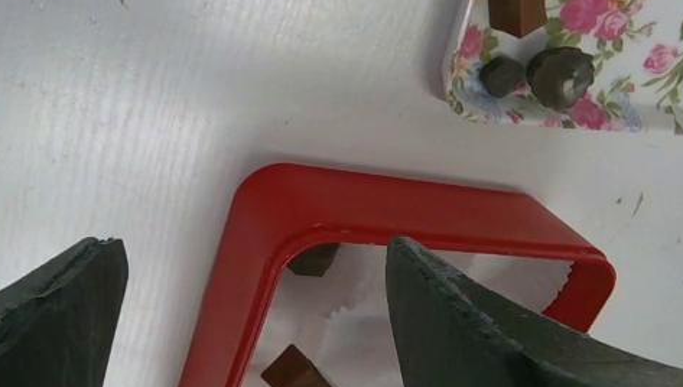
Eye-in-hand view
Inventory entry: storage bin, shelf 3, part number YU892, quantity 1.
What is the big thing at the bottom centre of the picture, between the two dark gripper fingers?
A red open container.

how far away is the spot at (x=318, y=107) from the camera in this shot
I need it in cm. No need to be exact. Format: JSON
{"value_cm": 28}

Can you see whether the floral tray at (x=647, y=3) or the red box at (x=259, y=205) is farther from the camera? Format: JSON
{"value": "floral tray"}

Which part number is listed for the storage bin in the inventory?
The storage bin's part number is YU892.

Does the camera see the spot at (x=217, y=276) at a greater distance than the spot at (x=536, y=172)? Format: JSON
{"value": false}

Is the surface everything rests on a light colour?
Yes, it's whitish.

Can you tell if the spot at (x=680, y=247) is closer to the camera than the spot at (x=357, y=172)? Format: JSON
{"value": false}

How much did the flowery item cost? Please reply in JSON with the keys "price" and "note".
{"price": null, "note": "The photo doesn't show what it cost, so I can't tell."}

